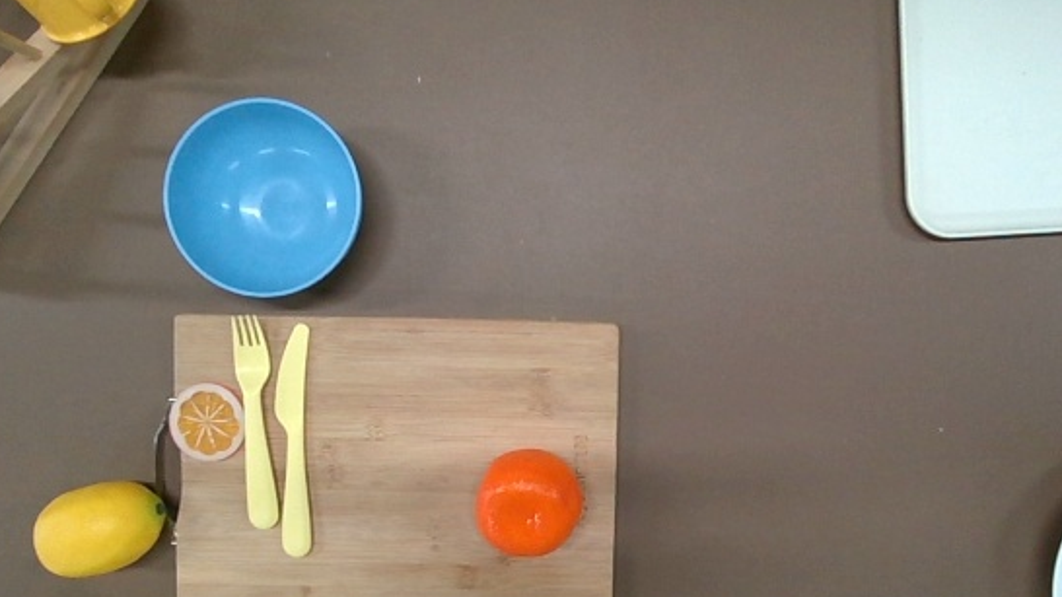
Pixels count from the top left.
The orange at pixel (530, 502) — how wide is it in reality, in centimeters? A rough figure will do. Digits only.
7
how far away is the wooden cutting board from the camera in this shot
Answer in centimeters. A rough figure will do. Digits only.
56
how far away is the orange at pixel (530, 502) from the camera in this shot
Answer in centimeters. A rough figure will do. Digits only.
50
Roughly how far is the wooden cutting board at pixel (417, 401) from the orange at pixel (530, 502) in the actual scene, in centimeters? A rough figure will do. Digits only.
12
